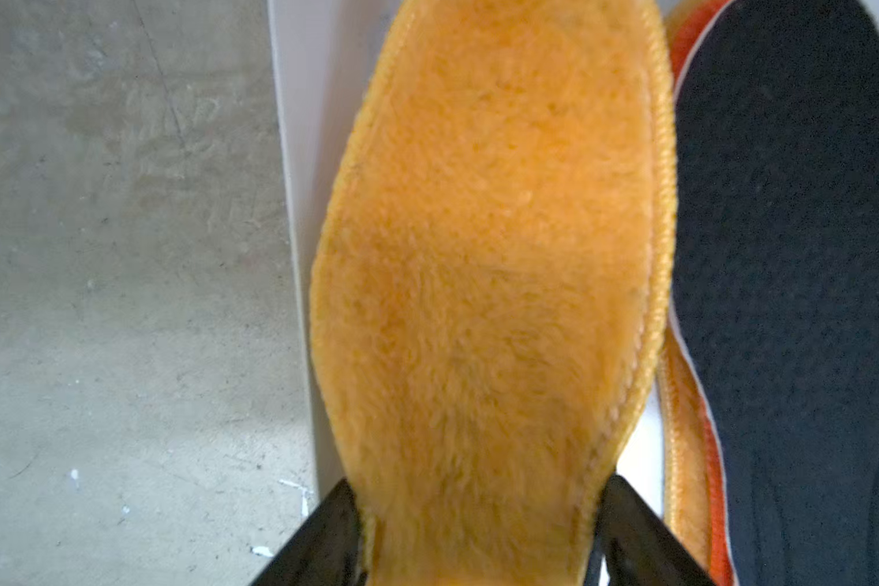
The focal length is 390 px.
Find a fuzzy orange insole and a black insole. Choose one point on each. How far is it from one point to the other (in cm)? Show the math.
Fuzzy orange insole: pixel (488, 288), depth ≈ 8.7 cm
Black insole: pixel (815, 302), depth ≈ 10.6 cm
Difference in the image plane ≈ 8.9 cm
Depth difference = 10.6 - 8.7 = 1.9 cm
Total distance = √(difference in the image plane² + depth difference²) = √(8.9² + 1.9²) = 9.1 cm
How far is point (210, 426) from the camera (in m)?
0.136
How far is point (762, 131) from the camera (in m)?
0.100
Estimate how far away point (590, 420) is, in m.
0.086
